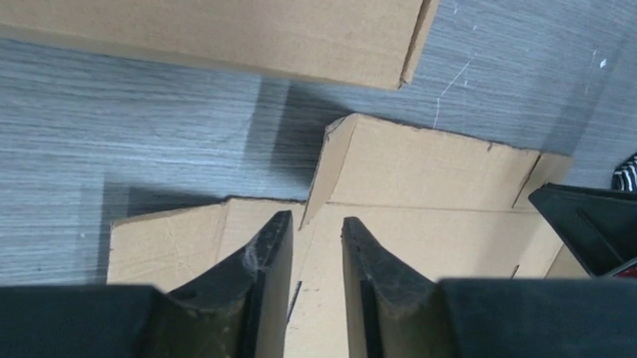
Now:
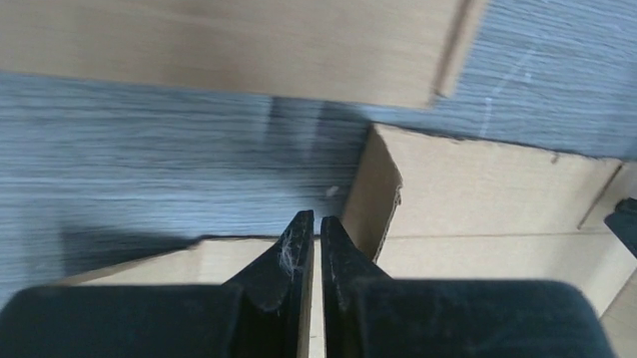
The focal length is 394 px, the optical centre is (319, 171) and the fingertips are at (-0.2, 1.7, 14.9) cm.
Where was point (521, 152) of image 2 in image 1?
[463, 141]
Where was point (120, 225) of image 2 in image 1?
[173, 183]
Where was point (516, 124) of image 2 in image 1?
[459, 119]
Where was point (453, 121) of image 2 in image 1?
[413, 114]
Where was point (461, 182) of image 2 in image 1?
[420, 162]
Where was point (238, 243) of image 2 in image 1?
[254, 202]
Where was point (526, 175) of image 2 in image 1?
[468, 160]
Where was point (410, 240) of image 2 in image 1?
[381, 208]
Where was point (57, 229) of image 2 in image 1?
[128, 183]
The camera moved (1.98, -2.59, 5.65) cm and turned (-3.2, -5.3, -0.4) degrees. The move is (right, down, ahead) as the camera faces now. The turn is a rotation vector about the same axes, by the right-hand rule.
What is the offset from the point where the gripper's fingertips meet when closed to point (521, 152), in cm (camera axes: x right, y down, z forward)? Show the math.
Same point in image 1: (463, 141)
Lens distortion: small
Without the rotation = (463, 141) rotated by (3.2, 5.3, 0.4) degrees = (507, 118)
Disparity in y = 118 - 152 = -34 px
Pixels from centre = 118 - 171 = -53 px
Depth = (focal length × move down - pixels from centre × move ahead) / disparity = (394 × (-2.59) - (-53) × 5.65) / (-34) = (-1020.46 - (-299.45)) / (-34) = -721.01 / (-34) = 21.2 cm
Right of the camera = (x - centre x) × depth / focal length = (521 - 319) × 21.2 / 394 = 10.9 cm
Down from the camera = (y - centre y) × depth / focal length = (152 - 171) × 21.2 / 394 = -1.0 cm
From the fingertips = (right, down, depth) - fingertips = (10.9, -1.0, 21.2) - (-0.2, 1.7, 14.9) = (11.1, -2.7, 6.3) cm
Between the fingers? no
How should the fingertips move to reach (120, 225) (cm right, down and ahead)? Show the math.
Same point in image 1: (173, 183)
Lens distortion: small
Without the rotation = (173, 183) rotated by (3.2, 5.3, 0.4) degrees = (213, 160)
Disparity in x = 213 - 120 = 93 px
Pixels from centre = 213 - 319 = -106 px
Depth = (focal length × move right - pixels from centre × move ahead) / disparity = (394 × 1.98 - (-106) × 5.65) / 93 = (780.12 - (-598.9)) / 93 = 1379.02 / 93 = 14.8 cm
Right of the camera = (x - centre x) × depth / focal length = (120 - 319) × 14.8 / 394 = -7.5 cm
Down from the camera = (y - centre y) × depth / focal length = (225 - 171) × 14.8 / 394 = 2.0 cm
From the fingertips = (right, down, depth) - fingertips = (-7.5, 2.0, 14.8) - (-0.2, 1.7, 14.9) = (-7.3, 0.3, -0.1) cm
Between the fingers? no
